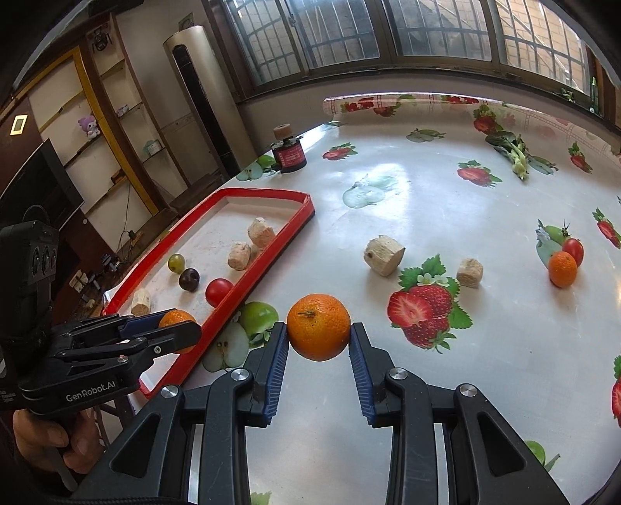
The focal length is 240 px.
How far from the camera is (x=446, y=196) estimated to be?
10.70 inches

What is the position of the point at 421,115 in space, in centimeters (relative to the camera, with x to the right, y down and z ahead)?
(25.5, -37.1, 45.7)

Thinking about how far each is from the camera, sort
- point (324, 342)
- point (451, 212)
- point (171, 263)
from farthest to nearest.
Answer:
point (171, 263)
point (451, 212)
point (324, 342)

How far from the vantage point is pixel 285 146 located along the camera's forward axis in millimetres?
400

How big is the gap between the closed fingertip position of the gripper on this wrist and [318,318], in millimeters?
25

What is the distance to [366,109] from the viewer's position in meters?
0.52

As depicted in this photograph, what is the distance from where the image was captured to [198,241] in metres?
0.34

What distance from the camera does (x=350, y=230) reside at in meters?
0.27

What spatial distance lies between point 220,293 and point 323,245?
0.12m

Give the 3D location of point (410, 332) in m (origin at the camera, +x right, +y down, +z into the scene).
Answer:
(0.075, 0.052, 0.176)

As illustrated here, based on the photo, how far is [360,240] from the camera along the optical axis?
0.26 m

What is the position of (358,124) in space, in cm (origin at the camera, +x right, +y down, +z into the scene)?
(11.0, -37.8, 54.6)

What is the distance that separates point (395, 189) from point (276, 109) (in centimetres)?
178.2

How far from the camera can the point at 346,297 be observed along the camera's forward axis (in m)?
0.22

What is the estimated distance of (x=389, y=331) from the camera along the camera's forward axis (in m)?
0.18

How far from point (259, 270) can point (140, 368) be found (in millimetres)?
160

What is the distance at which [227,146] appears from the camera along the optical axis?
1.70 meters

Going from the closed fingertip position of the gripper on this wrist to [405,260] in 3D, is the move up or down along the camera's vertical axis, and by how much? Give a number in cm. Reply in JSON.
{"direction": "up", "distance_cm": 4.3}

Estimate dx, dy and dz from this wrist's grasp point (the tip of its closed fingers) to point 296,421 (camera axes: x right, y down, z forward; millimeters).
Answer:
(-16, 78, 22)

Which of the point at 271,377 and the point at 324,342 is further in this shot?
the point at 324,342

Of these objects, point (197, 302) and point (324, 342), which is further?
point (197, 302)

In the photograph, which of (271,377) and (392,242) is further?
(392,242)

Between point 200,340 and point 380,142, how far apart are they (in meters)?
0.47

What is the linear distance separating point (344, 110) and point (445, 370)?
1.918 feet

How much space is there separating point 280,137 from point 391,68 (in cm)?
111.2

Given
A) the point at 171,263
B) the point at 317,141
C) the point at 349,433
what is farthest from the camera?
the point at 317,141

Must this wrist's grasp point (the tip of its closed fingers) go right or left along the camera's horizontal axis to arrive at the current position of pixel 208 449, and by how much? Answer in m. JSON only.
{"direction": "left", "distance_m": 0.029}
